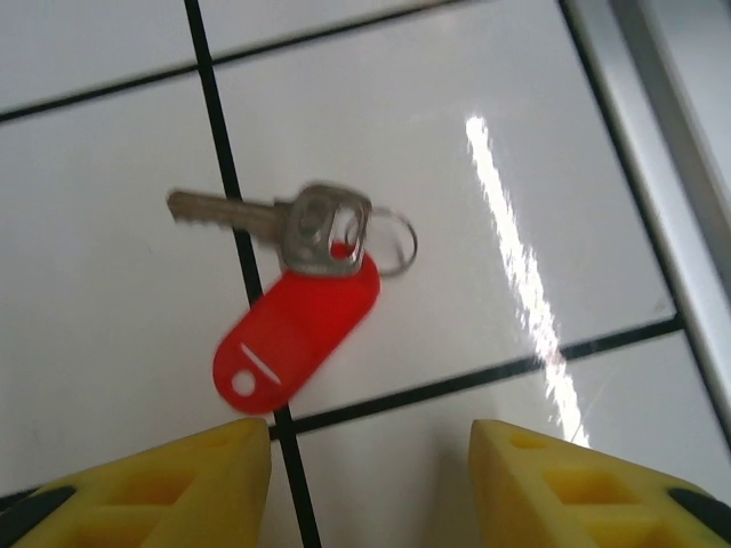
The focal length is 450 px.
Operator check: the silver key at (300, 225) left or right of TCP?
Left
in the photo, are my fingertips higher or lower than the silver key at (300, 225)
Lower
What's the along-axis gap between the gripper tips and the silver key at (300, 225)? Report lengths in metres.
0.04 m
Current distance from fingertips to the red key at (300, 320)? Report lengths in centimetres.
3 cm
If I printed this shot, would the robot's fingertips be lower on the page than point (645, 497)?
No
